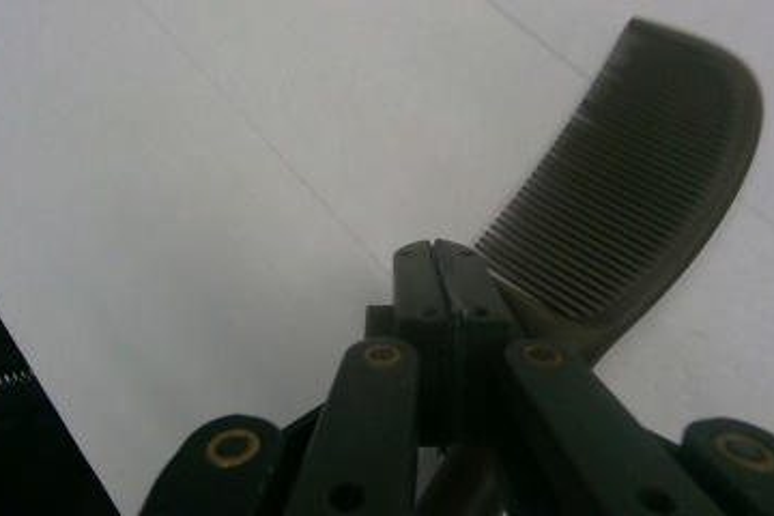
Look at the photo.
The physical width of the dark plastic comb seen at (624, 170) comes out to 5.2 centimeters.
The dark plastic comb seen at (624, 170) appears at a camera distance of 14.1 centimeters.
